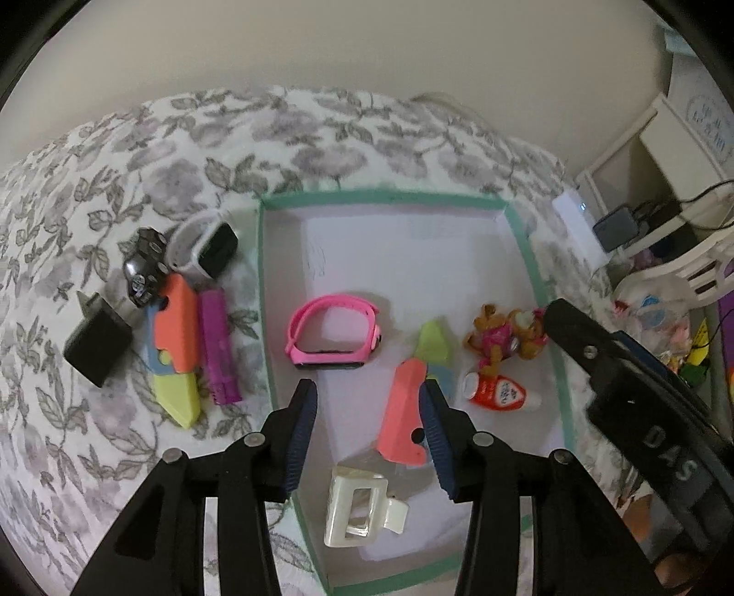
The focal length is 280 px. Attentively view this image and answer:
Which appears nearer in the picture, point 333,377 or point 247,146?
point 333,377

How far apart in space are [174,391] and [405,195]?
0.742 feet

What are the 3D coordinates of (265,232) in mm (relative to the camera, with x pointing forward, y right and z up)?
(201, -77, 64)

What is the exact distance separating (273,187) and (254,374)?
0.16m

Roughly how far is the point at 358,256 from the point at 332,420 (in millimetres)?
122

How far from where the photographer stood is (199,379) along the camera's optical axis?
0.17m

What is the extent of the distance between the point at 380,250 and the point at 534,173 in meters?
0.30

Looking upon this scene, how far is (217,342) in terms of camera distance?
170mm

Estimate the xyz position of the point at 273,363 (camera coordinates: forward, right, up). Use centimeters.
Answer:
(18.0, -6.2, -3.3)

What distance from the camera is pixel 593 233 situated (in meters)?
0.27

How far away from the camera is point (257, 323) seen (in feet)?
0.61

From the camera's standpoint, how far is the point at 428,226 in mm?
237

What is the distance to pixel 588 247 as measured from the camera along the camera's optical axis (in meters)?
0.28

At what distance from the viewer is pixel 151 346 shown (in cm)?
15.0

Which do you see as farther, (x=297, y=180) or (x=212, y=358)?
(x=297, y=180)

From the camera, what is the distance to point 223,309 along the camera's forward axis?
0.588 feet

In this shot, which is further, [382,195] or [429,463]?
[382,195]

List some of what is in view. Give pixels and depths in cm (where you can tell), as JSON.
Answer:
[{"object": "white smartwatch", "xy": [207, 248], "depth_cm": 16.5}, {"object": "flowered bedspread", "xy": [92, 436]}, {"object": "black charger", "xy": [97, 339]}, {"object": "black toy car", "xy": [145, 266], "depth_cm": 14.5}, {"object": "red-and-white bottle", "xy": [498, 394], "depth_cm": 18.4}, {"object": "pink watch band", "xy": [330, 335]}]
